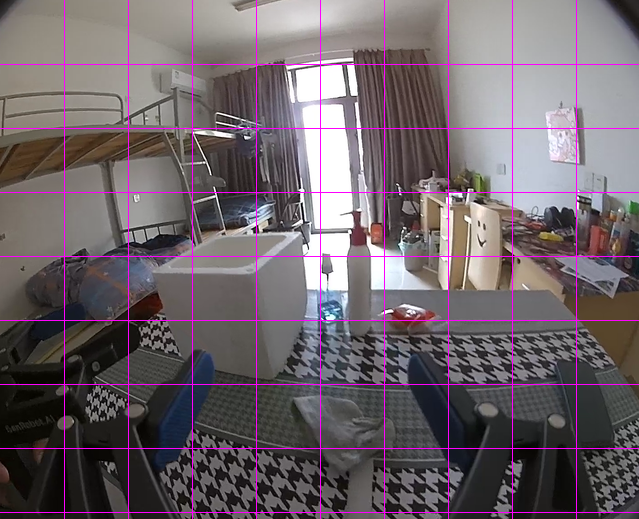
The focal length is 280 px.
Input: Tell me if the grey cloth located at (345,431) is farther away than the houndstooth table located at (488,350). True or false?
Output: false
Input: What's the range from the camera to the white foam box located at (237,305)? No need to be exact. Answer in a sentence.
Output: The white foam box located at (237,305) appears at a camera distance of 1 foot.
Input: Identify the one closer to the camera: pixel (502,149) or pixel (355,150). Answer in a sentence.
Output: Between pixel (355,150) and pixel (502,149), the nearer to the camera turns out to be pixel (502,149).
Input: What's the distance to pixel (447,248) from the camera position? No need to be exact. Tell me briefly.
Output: The distance between the lens and pixel (447,248) is 6 feet.
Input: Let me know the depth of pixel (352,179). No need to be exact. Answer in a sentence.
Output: Seen from the camera, pixel (352,179) lies at a depth of 13 feet.
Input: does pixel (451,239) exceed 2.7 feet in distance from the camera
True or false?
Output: true
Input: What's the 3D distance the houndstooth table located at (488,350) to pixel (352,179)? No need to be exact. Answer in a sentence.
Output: distance from the houndstooth table located at (488,350) to pixel (352,179) is roughly 12 feet
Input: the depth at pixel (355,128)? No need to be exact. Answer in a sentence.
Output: The estimated depth of pixel (355,128) from the camera is 12 feet.
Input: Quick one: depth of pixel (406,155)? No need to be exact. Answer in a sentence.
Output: As far as I can tell, pixel (406,155) is 11 feet from the camera.
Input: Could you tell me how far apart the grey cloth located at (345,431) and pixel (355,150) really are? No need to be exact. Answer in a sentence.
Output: Going straight from the grey cloth located at (345,431) to pixel (355,150) covers 13 feet.
